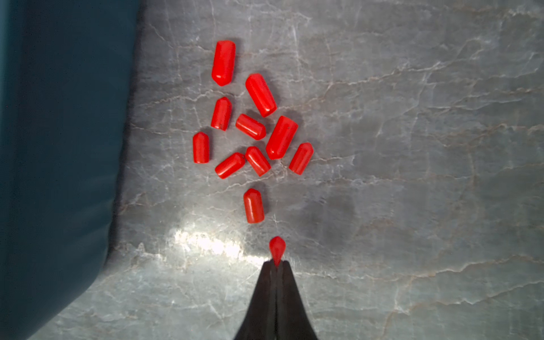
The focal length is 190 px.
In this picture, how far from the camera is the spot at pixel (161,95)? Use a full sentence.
The depth of the spot at pixel (161,95) is 122 mm.
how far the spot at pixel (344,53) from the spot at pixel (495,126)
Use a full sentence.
The straight-line distance between the spot at pixel (344,53) and the spot at pixel (495,126) is 101 mm.
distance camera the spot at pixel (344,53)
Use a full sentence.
The camera sees the spot at pixel (344,53) at a depth of 115 mm.
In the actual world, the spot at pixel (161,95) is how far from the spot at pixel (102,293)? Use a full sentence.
Taking depth into account, the spot at pixel (161,95) and the spot at pixel (102,293) are 136 mm apart.
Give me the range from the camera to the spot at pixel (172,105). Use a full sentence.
The distance from the camera to the spot at pixel (172,105) is 122 mm.
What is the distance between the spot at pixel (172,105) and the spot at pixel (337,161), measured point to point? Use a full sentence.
The 3D distance between the spot at pixel (172,105) and the spot at pixel (337,161) comes to 109 mm.
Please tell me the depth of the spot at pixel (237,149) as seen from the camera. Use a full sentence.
The z-distance from the camera to the spot at pixel (237,149) is 122 mm.
